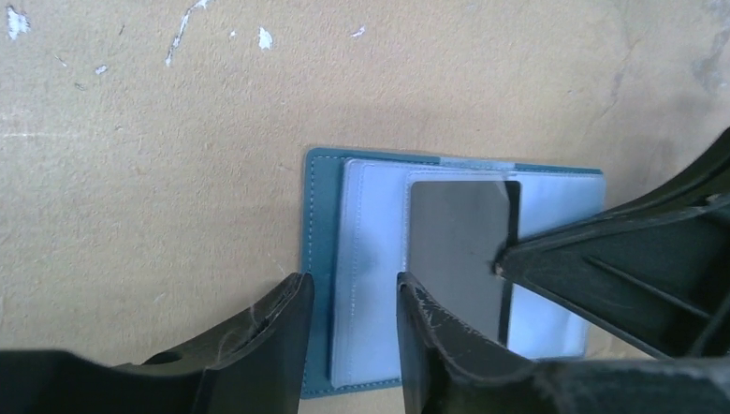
the grey card at column 453, row 247 distance to camera ... 7.1 in
camera-to-point column 6, row 29 distance ... 4.7 in
point column 448, row 231 depth estimate ... 7.1 in
